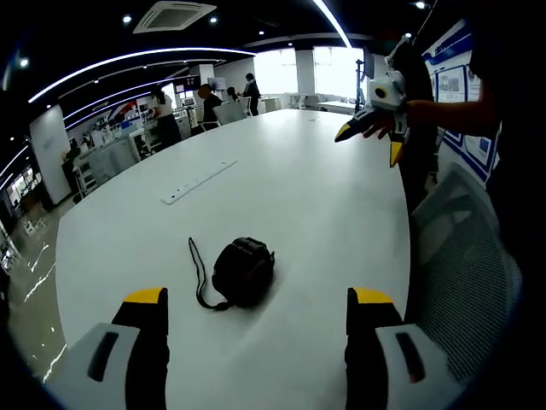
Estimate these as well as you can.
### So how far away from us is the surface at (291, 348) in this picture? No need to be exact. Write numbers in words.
seventeen centimetres

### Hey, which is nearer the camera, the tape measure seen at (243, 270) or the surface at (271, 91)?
the tape measure seen at (243, 270)

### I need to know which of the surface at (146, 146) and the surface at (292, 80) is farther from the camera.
the surface at (292, 80)

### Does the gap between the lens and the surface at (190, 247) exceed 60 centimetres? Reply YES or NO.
NO

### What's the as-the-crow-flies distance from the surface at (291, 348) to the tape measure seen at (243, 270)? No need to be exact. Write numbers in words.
twelve centimetres

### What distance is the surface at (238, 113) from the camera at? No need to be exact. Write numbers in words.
one hundred sixty-two centimetres

